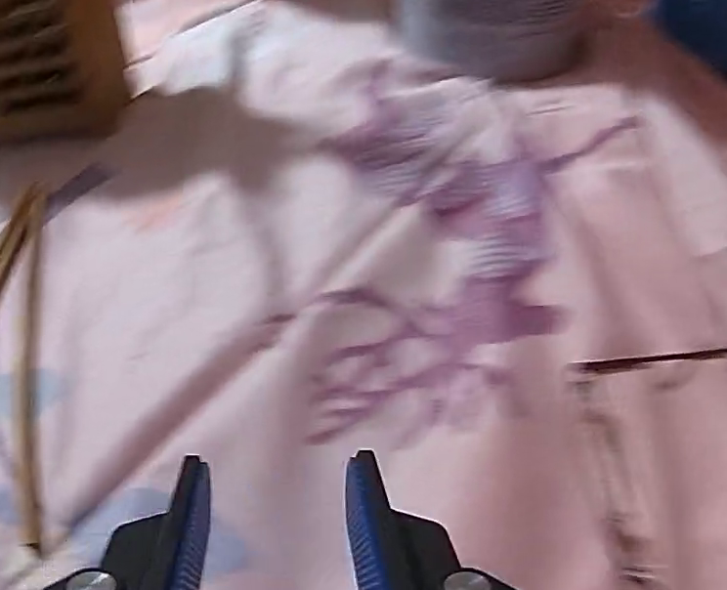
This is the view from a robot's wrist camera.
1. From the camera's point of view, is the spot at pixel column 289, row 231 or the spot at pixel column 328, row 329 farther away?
the spot at pixel column 289, row 231
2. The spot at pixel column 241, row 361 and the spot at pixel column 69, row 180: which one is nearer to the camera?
the spot at pixel column 241, row 361
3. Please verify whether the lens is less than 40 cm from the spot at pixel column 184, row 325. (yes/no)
yes
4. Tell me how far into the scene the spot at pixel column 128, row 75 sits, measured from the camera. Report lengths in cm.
35.6 cm
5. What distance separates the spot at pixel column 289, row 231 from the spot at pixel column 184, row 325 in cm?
6.5 cm
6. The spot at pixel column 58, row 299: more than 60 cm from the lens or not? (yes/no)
no
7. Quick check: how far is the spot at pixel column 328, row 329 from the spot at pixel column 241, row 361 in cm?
3.6 cm
